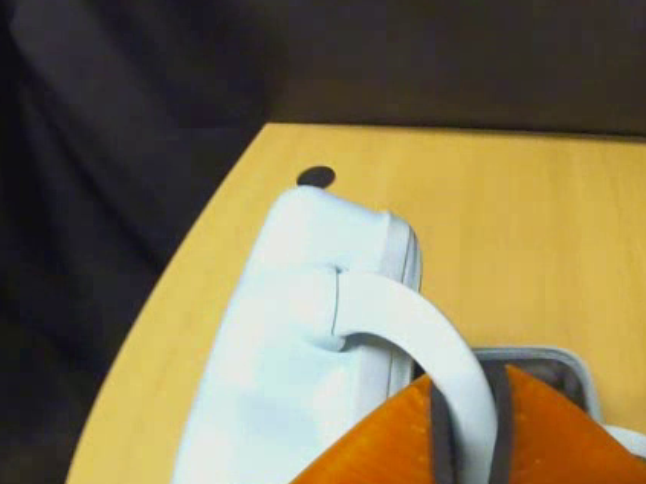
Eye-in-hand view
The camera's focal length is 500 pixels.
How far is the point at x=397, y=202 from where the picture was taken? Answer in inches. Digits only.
23.3
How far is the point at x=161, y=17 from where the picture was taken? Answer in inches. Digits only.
25.1
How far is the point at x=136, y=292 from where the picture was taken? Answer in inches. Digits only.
41.1
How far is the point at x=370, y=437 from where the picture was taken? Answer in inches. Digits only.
4.3
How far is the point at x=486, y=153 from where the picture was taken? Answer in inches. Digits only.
24.3
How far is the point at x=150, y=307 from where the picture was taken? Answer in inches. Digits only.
21.9
